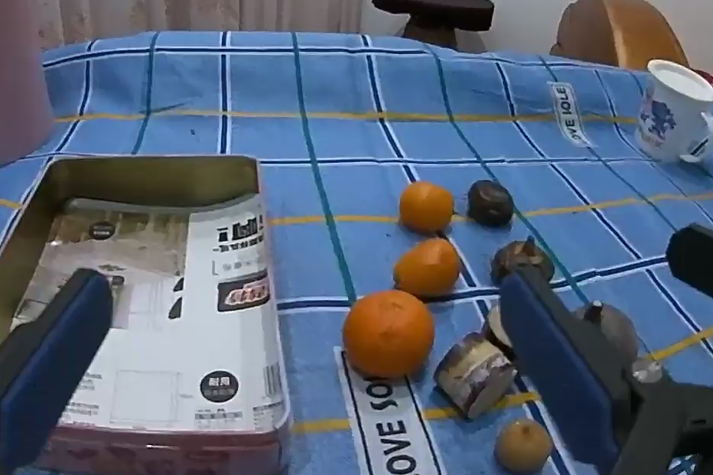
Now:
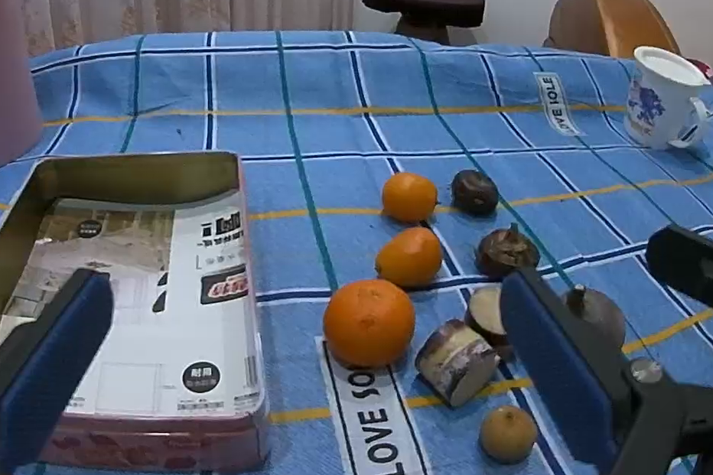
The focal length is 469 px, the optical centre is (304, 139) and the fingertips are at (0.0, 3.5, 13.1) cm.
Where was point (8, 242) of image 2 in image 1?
[19, 243]
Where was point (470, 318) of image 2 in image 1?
[488, 331]
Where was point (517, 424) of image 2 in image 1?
[534, 437]
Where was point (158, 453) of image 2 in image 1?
[178, 465]
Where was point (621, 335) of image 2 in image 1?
[634, 350]
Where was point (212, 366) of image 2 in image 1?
[230, 375]
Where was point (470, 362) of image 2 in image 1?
[490, 375]
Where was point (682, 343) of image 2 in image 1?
[689, 357]
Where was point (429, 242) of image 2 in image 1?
[448, 253]
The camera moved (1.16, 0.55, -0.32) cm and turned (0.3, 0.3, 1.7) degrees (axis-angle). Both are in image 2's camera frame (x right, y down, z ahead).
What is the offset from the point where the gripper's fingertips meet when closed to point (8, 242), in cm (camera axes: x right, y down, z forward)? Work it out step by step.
Same point in image 1: (19, 243)
Lens distortion: significant, but it mostly cancels in the depth
With the camera's turn undone = (19, 243) rotated by (-0.3, -0.3, -1.7) degrees = (19, 254)
Parallax in y = 254 - 242 = 12 px
Pixels from centre = 254 - 139 = 115 px
Depth = (focal length * move down - pixels from centre * move ahead) / parallax = (469 * 0.55 - 115 * (-0.32)) / 12 = (257.95 - (-36.8)) / 12 = 294.75 / 12 = 24.6 cm
Right of the camera ~ -18.6 cm
Down from the camera ~ 6.5 cm
From the fingertips = (right, down, depth) - fingertips = (-18.6, 6.5, 24.6) - (0.0, 3.5, 13.1) = (-18.6, 3.0, 11.5) cm
Between the fingers? no
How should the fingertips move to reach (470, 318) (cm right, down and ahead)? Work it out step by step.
Same point in image 1: (488, 331)
Lens distortion: too large to triangulate
Depth by eye ~ 21.7 cm
Right of the camera ~ 8.5 cm
Down from the camera ~ 9.2 cm
From the fingertips = (right, down, depth) - fingertips = (8.5, 9.2, 21.7) - (0.0, 3.5, 13.1) = (8.5, 5.7, 8.6) cm
Between the fingers? no
